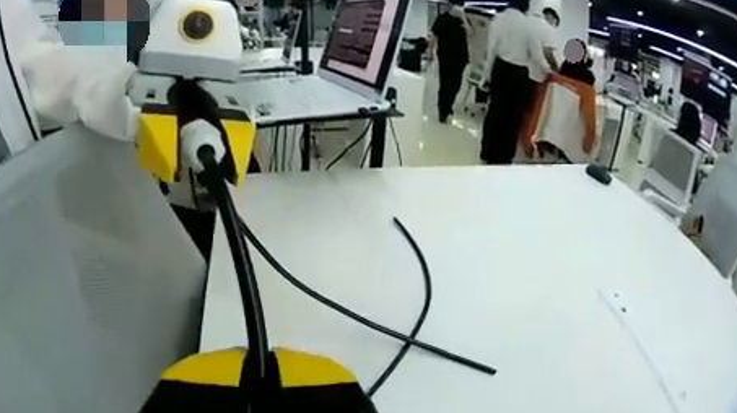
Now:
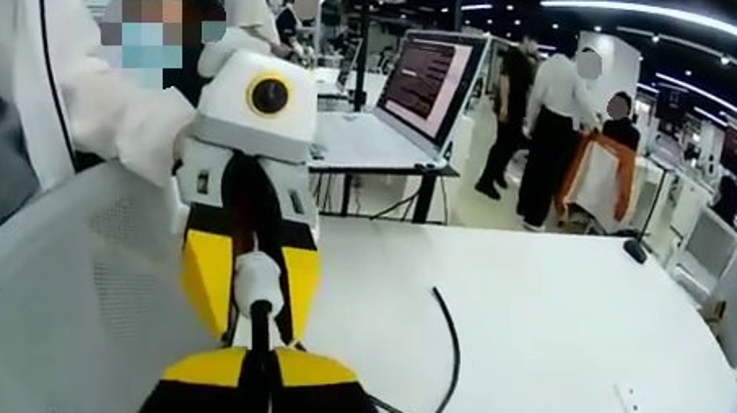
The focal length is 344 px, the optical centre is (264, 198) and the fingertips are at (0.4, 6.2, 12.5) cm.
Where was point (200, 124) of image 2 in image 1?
[144, 61]
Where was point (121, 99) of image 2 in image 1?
[73, 71]
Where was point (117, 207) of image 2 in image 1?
[83, 166]
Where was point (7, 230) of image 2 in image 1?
out of view
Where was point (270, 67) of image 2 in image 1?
[196, 3]
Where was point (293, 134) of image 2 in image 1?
[222, 54]
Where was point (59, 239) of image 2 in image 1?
[32, 193]
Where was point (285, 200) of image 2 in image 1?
[222, 100]
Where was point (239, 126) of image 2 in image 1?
[176, 54]
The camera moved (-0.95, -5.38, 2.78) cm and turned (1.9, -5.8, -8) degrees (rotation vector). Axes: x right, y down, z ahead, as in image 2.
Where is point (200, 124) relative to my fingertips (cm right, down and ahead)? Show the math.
Match in image 1: (144, 61)
Lens distortion: too large to triangulate
Depth by eye ~ 21.0 cm
Right of the camera = (x - centre x) * depth / focal length = (200 - 264) * 21.0 / 344 = -3.9 cm
Down from the camera = (y - centre y) * depth / focal length = (124 - 198) * 21.0 / 344 = -4.5 cm
Offset = (right, down, depth) - fingertips = (-3.9, -4.5, 21.0) - (0.4, 6.2, 12.5) = (-4.3, -10.7, 8.5) cm
Between the fingers? no
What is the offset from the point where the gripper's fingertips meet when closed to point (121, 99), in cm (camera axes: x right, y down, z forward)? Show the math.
Match in image 1: (73, 71)
Lens distortion: too large to triangulate
Depth by eye ~ 28.8 cm
Right of the camera ~ -13.2 cm
Down from the camera ~ -9.0 cm
Offset = (right, down, depth) - fingertips = (-13.2, -9.0, 28.8) - (0.4, 6.2, 12.5) = (-13.6, -15.2, 16.3) cm
Between the fingers? no
